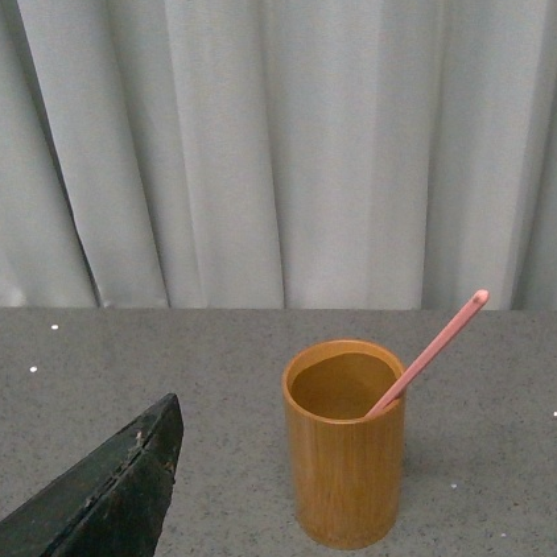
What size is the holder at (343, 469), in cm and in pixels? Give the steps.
True size ≈ 14.8 cm
Edges: (343, 341), (343, 548)
Apparent size = 548 − 341 = 207 px
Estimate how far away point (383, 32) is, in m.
0.483
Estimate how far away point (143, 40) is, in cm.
50.6
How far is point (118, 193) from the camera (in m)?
0.558
